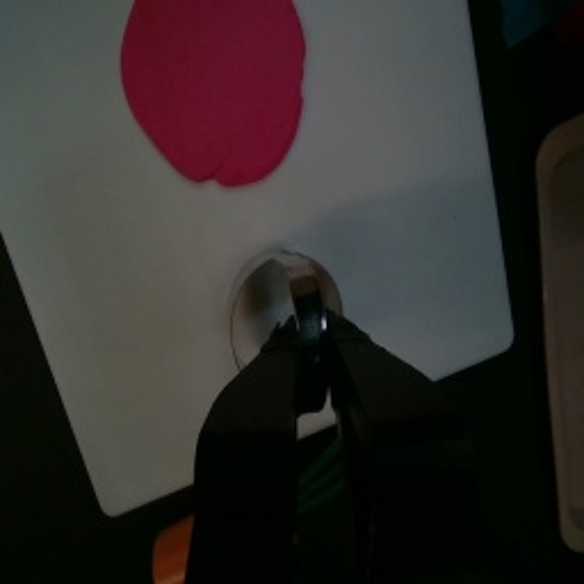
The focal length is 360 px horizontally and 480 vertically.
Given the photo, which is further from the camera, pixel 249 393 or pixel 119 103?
pixel 119 103

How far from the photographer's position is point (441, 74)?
0.654 ft

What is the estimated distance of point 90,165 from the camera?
0.191 meters

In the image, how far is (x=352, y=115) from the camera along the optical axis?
0.660 feet

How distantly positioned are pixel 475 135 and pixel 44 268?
25.3 centimetres

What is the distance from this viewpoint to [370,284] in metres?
0.214

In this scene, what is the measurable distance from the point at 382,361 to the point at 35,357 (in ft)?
0.667

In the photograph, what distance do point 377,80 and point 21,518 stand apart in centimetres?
28.9

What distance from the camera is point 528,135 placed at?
0.214m

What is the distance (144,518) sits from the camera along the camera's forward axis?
0.733 feet

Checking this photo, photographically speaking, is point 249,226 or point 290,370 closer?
point 290,370

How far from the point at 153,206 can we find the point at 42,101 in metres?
0.069

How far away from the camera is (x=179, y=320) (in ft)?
0.679

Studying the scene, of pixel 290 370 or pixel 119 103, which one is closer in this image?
pixel 290 370

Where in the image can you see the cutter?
[258,293]

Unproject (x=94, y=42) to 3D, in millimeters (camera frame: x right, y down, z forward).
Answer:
(-101, -97, 183)

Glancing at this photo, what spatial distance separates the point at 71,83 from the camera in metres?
0.186

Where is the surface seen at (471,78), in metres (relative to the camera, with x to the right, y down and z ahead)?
(0.104, -0.092, 0.204)
